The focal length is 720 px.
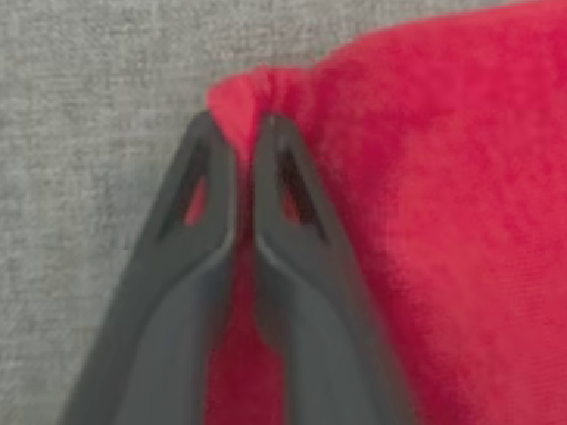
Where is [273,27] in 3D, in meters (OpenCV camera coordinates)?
(-0.001, -0.027, 0.103)

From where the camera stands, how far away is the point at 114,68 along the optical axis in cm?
10.3

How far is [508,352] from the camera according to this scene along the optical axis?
0.10m

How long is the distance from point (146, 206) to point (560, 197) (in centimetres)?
5.7

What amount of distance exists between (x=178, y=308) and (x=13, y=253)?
0.04 metres

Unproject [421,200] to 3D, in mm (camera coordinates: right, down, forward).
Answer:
(19, -2, 102)

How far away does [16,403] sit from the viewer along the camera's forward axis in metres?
0.10

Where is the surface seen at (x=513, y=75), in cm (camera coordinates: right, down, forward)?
(3.2, -1.9, 10.1)

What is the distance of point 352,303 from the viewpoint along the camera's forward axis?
0.245 feet

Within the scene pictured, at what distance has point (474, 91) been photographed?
10.1 centimetres

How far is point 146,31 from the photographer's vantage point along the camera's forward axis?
0.337 ft

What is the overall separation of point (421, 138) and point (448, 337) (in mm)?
27

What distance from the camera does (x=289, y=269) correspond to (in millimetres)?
78

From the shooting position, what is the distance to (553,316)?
10.3cm

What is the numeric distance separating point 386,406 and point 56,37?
0.231 ft

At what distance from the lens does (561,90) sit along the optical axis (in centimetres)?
10.2

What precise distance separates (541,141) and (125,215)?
59 millimetres
